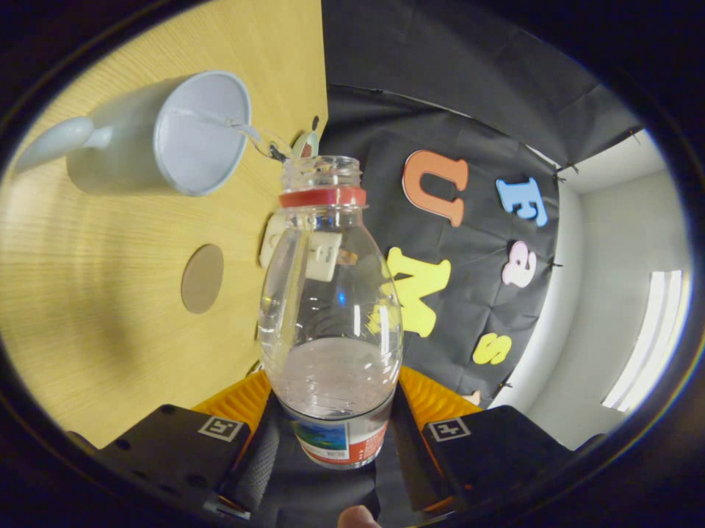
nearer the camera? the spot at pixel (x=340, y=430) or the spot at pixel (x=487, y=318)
spot at pixel (x=340, y=430)

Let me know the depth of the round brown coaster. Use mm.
347

